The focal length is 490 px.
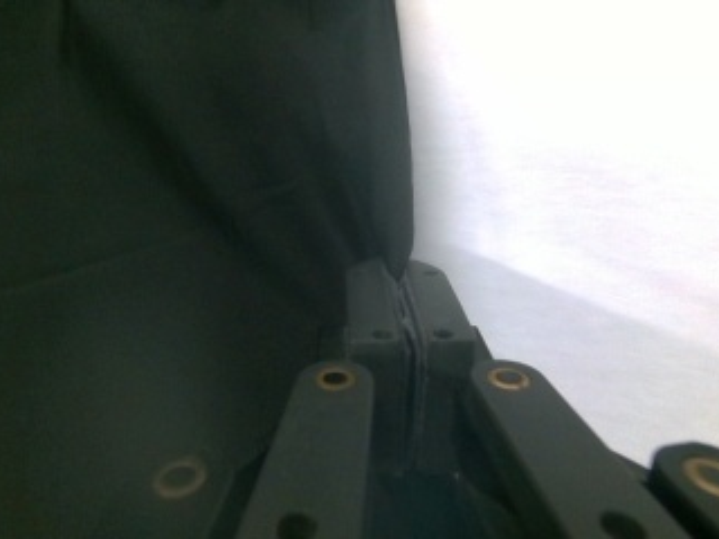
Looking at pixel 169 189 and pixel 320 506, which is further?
pixel 169 189

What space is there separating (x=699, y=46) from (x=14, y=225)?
0.711ft

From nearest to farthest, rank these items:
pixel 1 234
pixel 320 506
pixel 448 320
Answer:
pixel 320 506
pixel 448 320
pixel 1 234

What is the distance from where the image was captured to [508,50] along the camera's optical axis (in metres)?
0.146

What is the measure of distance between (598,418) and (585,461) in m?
0.060

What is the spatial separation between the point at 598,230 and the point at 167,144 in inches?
5.24

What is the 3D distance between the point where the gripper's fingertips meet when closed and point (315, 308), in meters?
0.025

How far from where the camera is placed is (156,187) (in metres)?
0.161

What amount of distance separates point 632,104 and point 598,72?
1.3 centimetres

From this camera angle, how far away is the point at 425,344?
3.07 inches

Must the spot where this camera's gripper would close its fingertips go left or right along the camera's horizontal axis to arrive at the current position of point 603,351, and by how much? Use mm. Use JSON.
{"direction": "right", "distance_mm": 48}

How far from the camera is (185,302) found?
143mm

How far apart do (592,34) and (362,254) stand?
9.3 cm

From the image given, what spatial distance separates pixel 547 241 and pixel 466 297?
2.4 centimetres

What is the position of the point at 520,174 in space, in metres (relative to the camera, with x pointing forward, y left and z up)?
(0.129, -0.042, 0.025)

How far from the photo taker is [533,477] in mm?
52

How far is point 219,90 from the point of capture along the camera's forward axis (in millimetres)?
158

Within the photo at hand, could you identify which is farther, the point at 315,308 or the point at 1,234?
the point at 1,234

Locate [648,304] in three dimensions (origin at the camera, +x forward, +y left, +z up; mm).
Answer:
(110, -64, -8)

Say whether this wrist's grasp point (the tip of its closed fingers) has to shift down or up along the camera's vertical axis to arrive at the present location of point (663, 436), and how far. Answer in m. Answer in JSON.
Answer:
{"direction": "down", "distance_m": 0.028}

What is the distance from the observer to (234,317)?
0.136m

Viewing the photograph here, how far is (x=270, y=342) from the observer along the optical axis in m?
0.130

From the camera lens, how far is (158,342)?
0.454 ft

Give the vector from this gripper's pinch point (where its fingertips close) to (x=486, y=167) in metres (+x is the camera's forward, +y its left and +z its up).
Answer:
(0.020, -0.028, 0.034)

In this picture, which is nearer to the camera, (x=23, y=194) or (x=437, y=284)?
(x=437, y=284)

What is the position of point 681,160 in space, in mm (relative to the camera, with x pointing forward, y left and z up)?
(122, -80, 27)

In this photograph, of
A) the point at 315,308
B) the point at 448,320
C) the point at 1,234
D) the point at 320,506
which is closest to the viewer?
the point at 320,506
